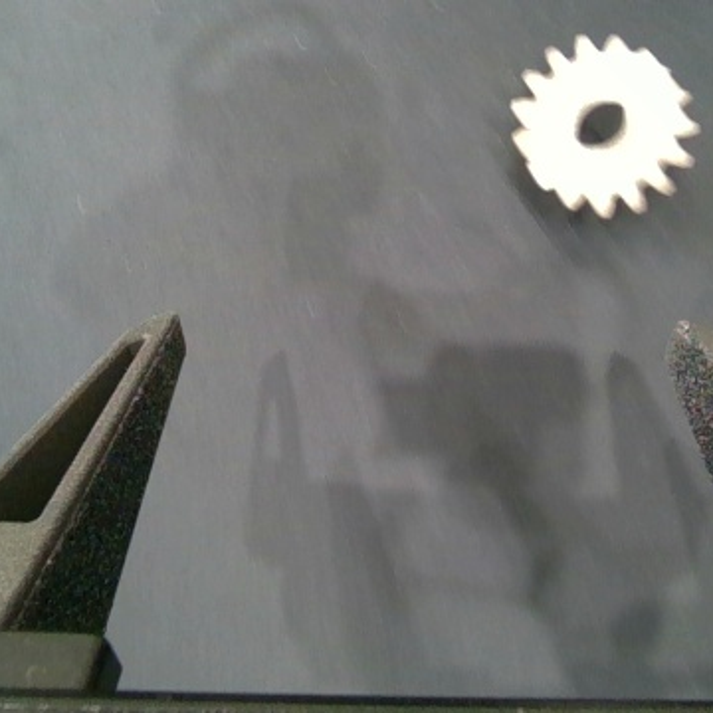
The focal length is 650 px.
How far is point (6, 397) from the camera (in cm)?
20.5
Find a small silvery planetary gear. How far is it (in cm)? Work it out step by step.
Location: (599, 161)
Endpoints: (544, 187), (665, 66)
Size in the image = sqrt((665 - 544)^2 + (187 - 66)^2) = 171 px
Actual size: about 4.3 cm
Distance = focal length * actual size / size in the image = 650 * 4.3 / 171 = 16.3 cm
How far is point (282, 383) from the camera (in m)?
0.197
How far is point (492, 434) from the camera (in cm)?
19.0
